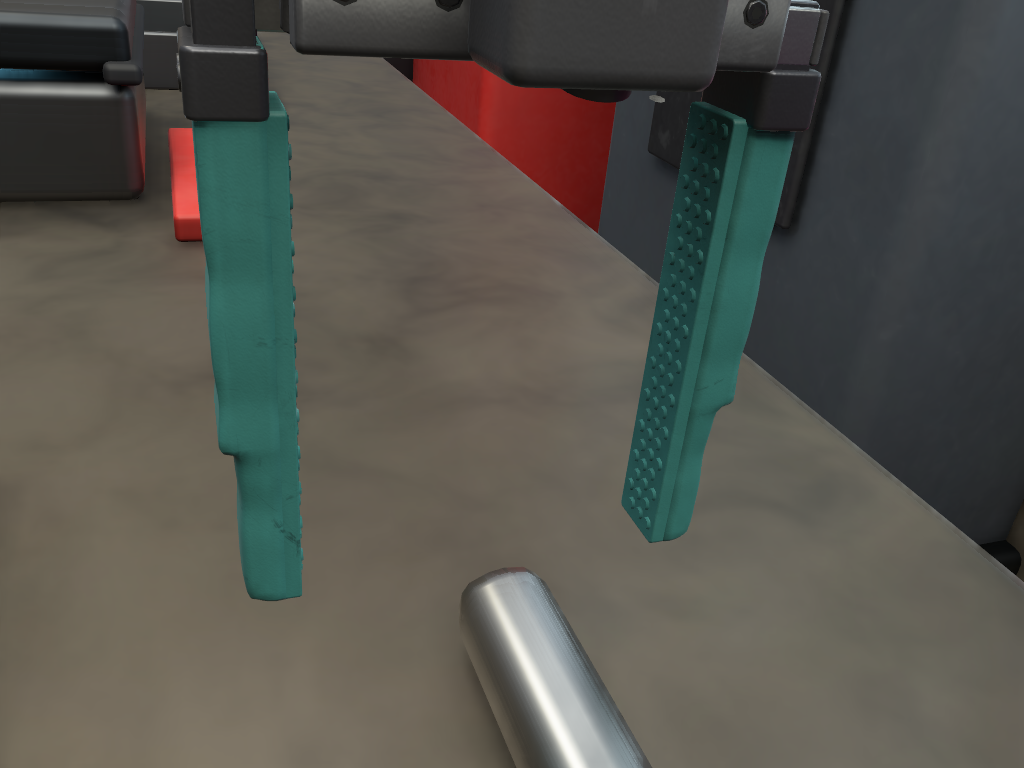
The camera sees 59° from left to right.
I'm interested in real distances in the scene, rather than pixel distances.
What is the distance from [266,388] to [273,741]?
0.10m

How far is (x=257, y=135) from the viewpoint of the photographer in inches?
5.52

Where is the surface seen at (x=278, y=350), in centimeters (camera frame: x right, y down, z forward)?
(-4.2, -0.6, 16.0)

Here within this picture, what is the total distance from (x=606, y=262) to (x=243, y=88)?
400 mm

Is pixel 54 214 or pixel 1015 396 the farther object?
pixel 1015 396

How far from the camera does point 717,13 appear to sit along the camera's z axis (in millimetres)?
122

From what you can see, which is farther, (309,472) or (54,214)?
(54,214)

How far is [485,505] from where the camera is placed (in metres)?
0.30

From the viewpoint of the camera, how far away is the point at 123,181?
0.53 meters

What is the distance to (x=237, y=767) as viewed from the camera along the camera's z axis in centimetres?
20.5

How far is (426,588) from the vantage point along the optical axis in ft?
0.86

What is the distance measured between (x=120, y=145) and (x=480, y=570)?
38.3cm

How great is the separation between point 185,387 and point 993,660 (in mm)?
294

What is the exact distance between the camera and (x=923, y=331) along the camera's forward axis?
113.9 centimetres

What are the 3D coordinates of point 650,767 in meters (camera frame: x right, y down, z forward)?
(0.029, 0.080, 0.188)

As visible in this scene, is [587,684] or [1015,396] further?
[1015,396]

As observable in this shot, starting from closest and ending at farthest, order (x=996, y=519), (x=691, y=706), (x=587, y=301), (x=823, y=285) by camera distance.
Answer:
(x=691, y=706) < (x=587, y=301) < (x=823, y=285) < (x=996, y=519)

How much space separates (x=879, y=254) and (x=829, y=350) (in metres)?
0.16

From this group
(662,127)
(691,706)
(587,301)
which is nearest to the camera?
(691,706)

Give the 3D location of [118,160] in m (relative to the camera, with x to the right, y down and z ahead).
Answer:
(-0.230, -0.130, 0.523)

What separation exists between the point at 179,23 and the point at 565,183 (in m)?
1.34

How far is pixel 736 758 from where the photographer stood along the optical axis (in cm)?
21.9

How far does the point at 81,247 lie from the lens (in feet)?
1.54
